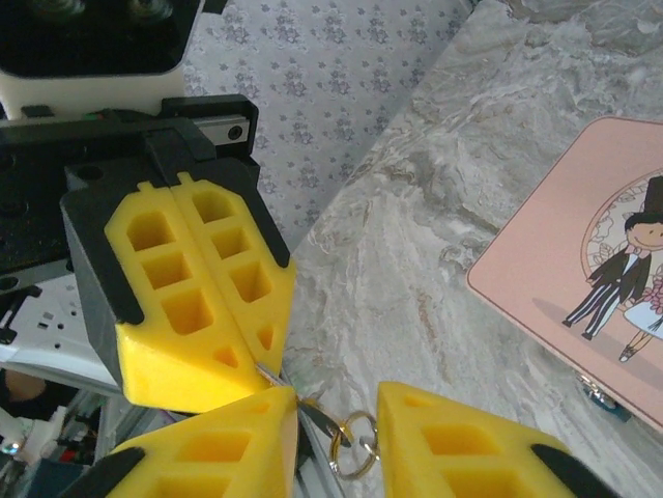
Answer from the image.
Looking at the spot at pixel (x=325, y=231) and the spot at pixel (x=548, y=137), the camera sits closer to the spot at pixel (x=548, y=137).
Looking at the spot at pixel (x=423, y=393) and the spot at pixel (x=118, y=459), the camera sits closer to the spot at pixel (x=118, y=459).
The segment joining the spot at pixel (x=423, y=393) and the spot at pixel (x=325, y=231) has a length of 63.4 centimetres.
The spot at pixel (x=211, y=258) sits 10.8 centimetres from the camera.
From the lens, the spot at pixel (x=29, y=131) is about 10.4 centimetres away.
